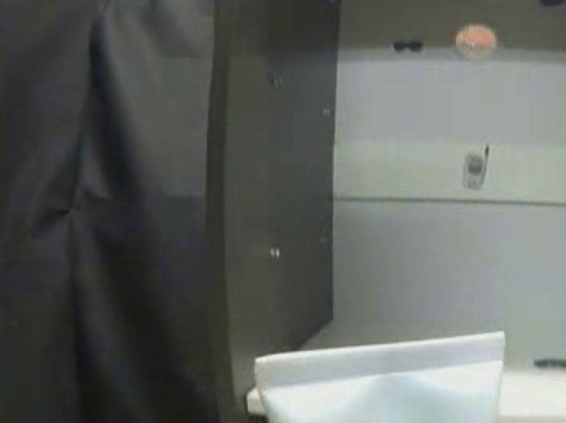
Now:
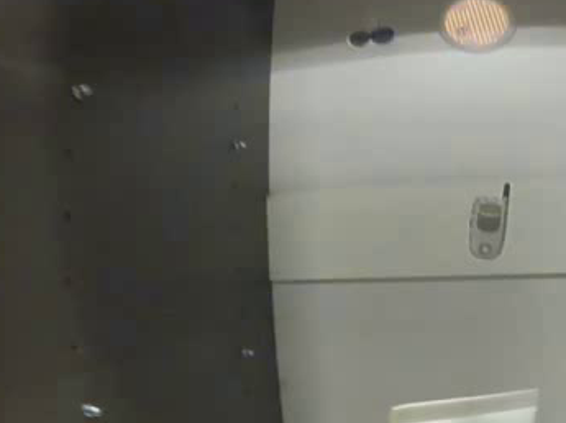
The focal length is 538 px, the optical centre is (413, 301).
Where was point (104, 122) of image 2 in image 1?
[276, 97]
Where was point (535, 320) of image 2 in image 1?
[500, 229]
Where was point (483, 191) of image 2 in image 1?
[472, 148]
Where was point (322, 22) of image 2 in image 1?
[374, 30]
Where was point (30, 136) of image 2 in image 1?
[253, 104]
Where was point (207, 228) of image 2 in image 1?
[310, 162]
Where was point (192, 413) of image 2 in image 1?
[299, 271]
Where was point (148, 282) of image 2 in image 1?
[289, 189]
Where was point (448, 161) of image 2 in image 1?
[453, 131]
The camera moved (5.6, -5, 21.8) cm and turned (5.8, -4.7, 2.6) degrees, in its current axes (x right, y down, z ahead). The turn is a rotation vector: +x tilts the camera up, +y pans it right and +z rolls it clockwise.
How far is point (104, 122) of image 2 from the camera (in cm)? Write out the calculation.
In image 1: (276, 97)
Lens distortion: too large to triangulate
Estimated depth ≈ 20.3 cm
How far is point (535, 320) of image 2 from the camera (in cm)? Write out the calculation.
In image 1: (500, 229)
Lens distortion: too large to triangulate
Estimated depth ≈ 33.8 cm
